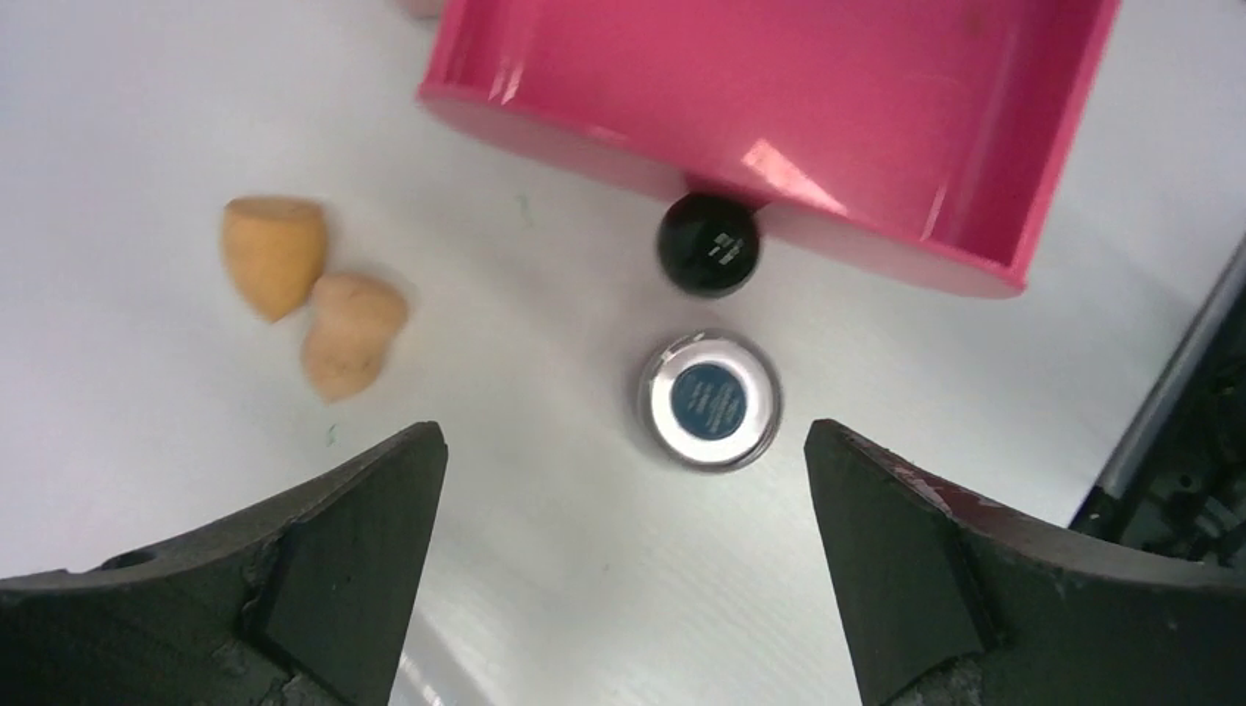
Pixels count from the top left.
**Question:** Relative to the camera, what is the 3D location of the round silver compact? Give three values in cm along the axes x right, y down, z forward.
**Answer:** (3.5, 1.7, 27.9)

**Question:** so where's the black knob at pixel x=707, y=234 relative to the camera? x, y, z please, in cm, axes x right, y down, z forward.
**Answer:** (2.1, -3.3, 17.6)

